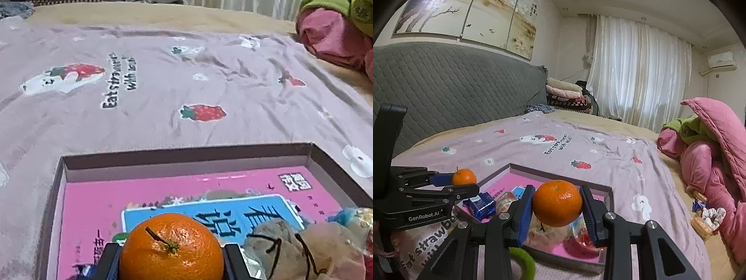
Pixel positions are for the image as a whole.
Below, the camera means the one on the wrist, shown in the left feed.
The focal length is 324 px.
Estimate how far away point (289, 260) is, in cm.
20.6
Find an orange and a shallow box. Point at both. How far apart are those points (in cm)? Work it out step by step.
Orange: at (173, 271), depth ≈ 9.8 cm
Shallow box: at (180, 154), depth ≈ 35.7 cm
Offset in the image plane ≈ 4.8 cm
Depth offset = 35.7 - 9.8 = 25.9 cm
Straight-line distance = √(offset in the image plane² + depth offset²) = √(4.8² + 25.9²) = 26.3 cm
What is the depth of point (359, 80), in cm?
77.7
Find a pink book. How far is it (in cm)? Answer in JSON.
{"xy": [96, 213], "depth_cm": 30.1}
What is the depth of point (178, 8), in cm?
142.5
